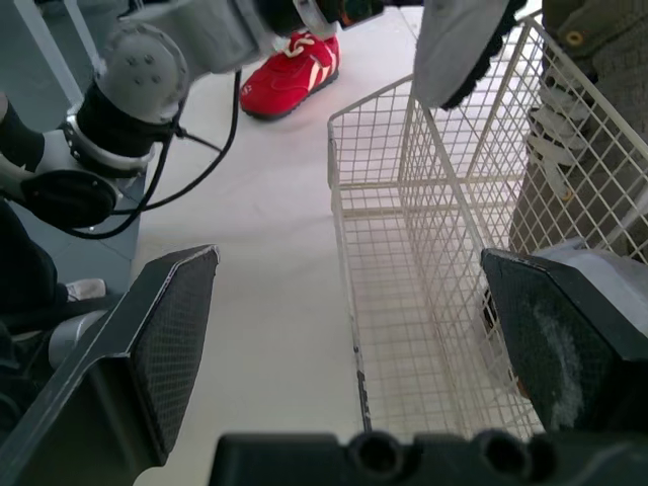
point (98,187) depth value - 30.5 centimeters.
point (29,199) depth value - 29.9 centimeters.
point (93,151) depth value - 28.8 centimeters.
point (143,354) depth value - 6.2 centimeters.
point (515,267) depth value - 8.6 centimeters.
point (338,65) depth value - 51.4 centimeters.
